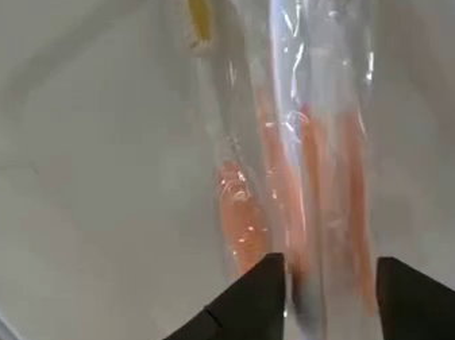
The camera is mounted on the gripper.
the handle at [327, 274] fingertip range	1 centimetre
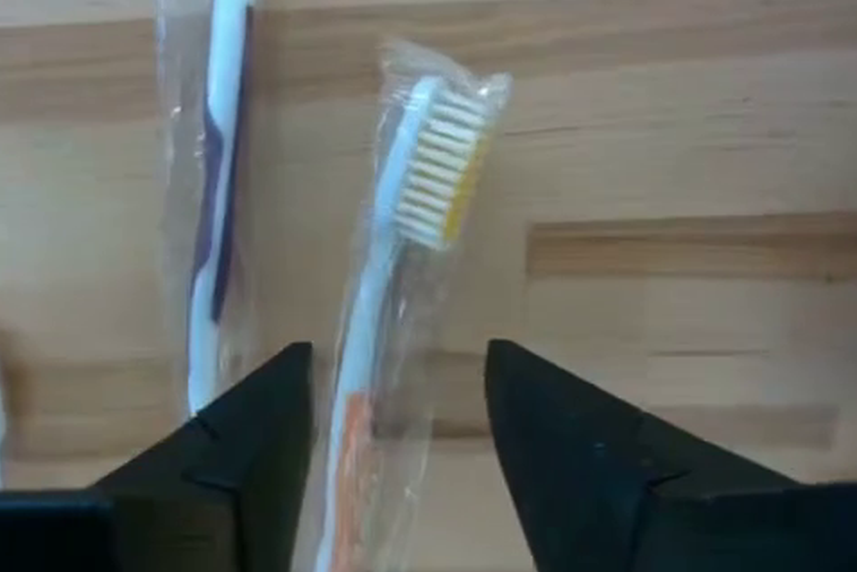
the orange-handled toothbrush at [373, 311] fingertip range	2 centimetres
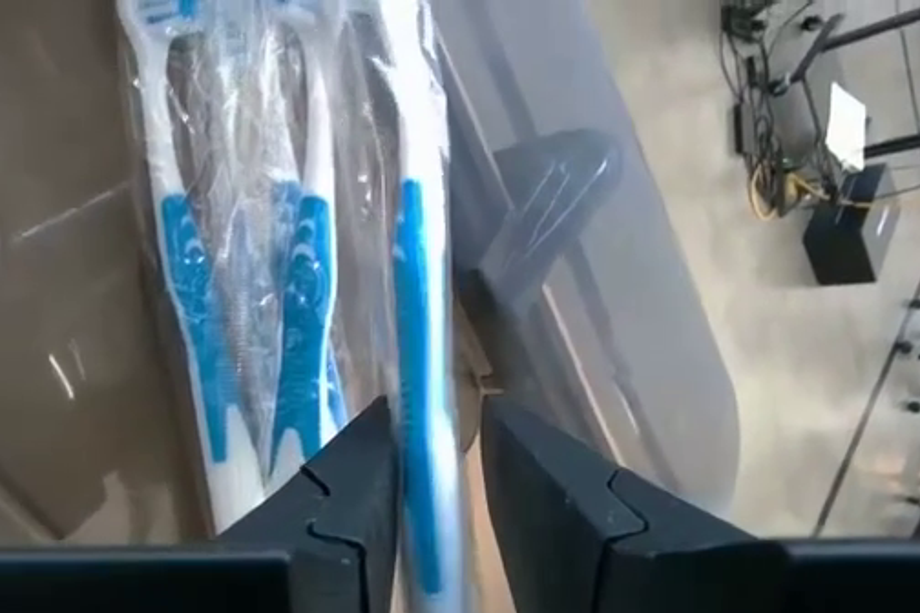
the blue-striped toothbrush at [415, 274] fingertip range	3 centimetres
